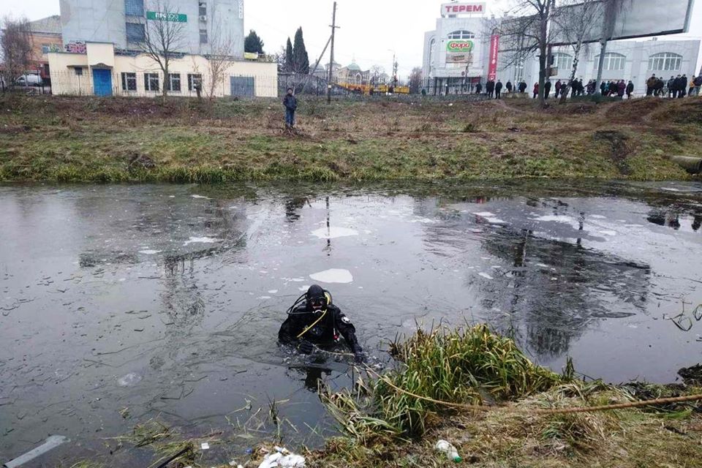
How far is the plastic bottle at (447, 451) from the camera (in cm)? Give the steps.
Endpoints: (437, 441), (461, 460)
Actual size ≈ 22.8 cm
Size in pixels = √((461 - 437)² + (460 - 441)²) = 31 px
Focal length ≈ 500 px
Distance = focal length × actual size / size in pixels = 500 × 22.8 / 31 = 367.7 cm
